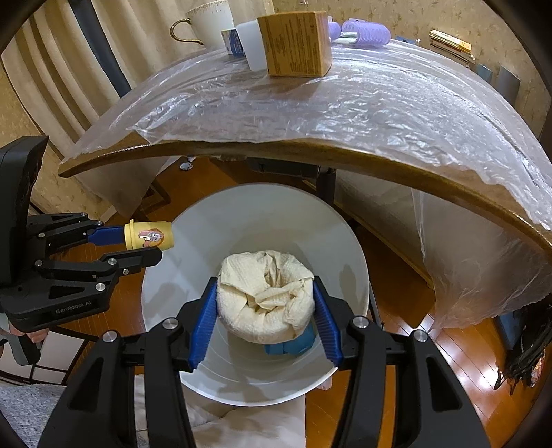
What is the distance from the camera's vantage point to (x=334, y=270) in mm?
251

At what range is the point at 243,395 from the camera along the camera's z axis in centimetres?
17.4

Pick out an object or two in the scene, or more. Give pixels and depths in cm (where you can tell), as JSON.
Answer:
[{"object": "mug", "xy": [210, 20]}, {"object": "crumpled paper towel", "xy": [265, 299], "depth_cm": 10.1}]

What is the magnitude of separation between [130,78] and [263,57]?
1300 mm

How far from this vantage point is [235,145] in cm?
10.6

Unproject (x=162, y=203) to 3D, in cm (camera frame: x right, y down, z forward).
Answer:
(-70.9, -19.6, 132.6)

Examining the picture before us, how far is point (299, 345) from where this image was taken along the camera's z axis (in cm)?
29.7

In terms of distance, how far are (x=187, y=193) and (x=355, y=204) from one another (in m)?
1.049

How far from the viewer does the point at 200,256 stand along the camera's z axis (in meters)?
0.331

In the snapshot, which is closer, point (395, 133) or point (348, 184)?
point (395, 133)

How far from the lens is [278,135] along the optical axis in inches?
3.82

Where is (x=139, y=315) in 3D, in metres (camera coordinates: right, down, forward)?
(-0.681, 0.448, 0.936)

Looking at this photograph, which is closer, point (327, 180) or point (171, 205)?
point (327, 180)

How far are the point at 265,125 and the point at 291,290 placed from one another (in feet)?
0.287

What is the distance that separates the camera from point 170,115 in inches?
5.45

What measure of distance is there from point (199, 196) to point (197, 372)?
1.202 metres

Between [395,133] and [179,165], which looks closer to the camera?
[395,133]

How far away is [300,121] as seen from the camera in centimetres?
10.0
